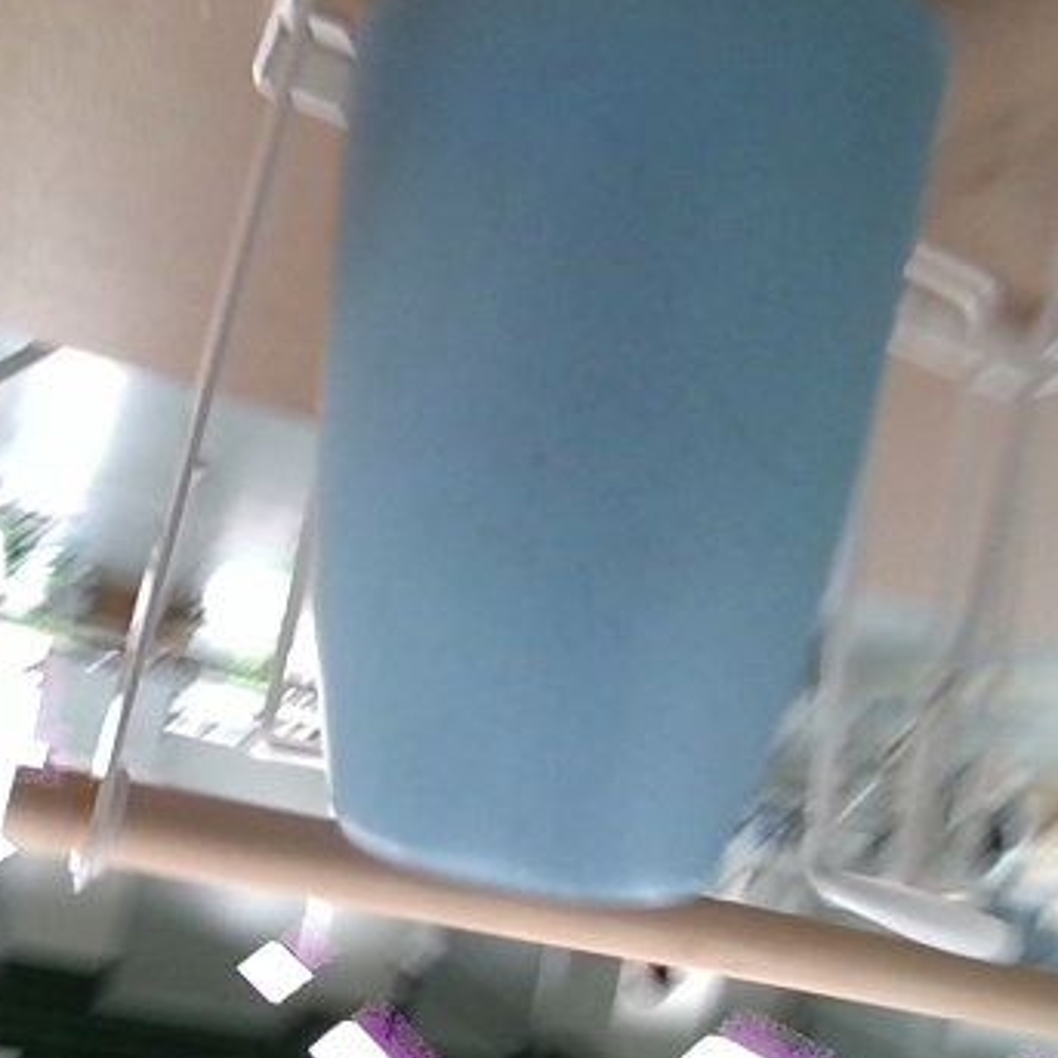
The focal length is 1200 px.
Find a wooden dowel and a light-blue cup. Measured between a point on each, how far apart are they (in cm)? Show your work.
Wooden dowel: at (288, 846), depth ≈ 18.7 cm
Light-blue cup: at (615, 421), depth ≈ 13.3 cm
Difference across the image ≈ 6.9 cm
Depth difference = 18.7 - 13.3 = 5.4 cm
Distance = √(difference across the image² + depth difference²) = √(6.9² + 5.4²) = 8.8 cm
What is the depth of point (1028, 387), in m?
0.326
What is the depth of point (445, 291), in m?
0.138
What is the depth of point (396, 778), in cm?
14.9
